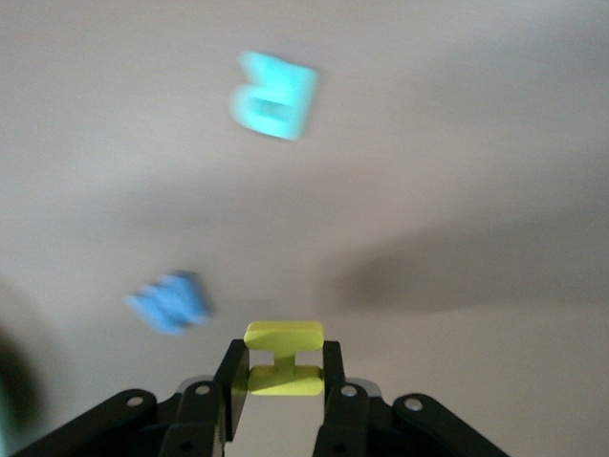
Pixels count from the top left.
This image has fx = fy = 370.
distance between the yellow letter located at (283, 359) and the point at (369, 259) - 3.0 inches.
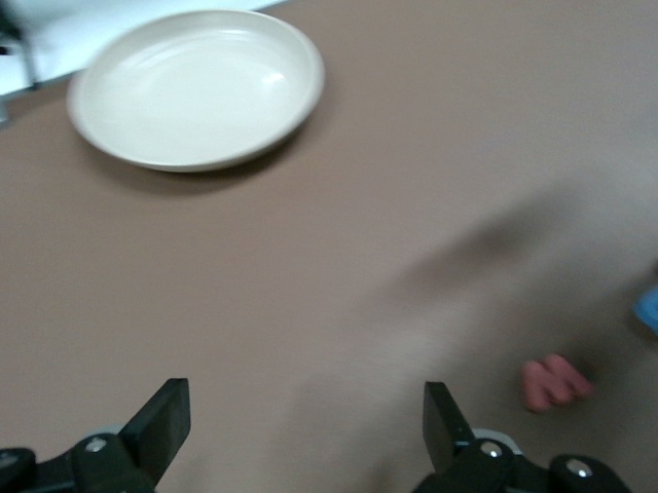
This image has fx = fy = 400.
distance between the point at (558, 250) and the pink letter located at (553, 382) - 3.8 inches.
